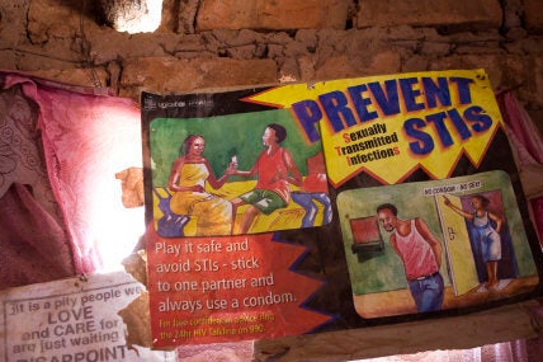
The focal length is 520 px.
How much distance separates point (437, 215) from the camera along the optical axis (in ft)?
3.80

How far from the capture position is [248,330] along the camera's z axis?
106 cm

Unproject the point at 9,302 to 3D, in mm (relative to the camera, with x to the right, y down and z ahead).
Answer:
(-545, 253, 1067)

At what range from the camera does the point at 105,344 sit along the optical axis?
1055mm

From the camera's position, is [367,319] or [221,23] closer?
[367,319]

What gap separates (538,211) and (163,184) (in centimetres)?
85

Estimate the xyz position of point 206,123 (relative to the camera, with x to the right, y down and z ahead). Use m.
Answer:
(-0.15, -0.13, 1.21)

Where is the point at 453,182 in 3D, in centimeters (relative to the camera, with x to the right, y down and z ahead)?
(41, 0, 119)

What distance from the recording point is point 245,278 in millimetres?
1089

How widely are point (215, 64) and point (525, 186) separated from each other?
2.59ft

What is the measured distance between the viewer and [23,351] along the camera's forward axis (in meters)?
1.04

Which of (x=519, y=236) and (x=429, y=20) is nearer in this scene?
(x=519, y=236)

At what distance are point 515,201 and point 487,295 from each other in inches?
8.9

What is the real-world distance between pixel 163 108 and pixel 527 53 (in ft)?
3.11

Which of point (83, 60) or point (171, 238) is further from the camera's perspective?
point (83, 60)

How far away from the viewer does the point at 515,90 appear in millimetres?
1361

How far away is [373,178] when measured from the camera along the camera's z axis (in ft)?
3.86

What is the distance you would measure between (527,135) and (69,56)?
1.14m

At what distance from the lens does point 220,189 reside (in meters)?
1.15

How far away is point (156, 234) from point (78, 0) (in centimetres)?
72

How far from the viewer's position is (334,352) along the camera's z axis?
105 cm
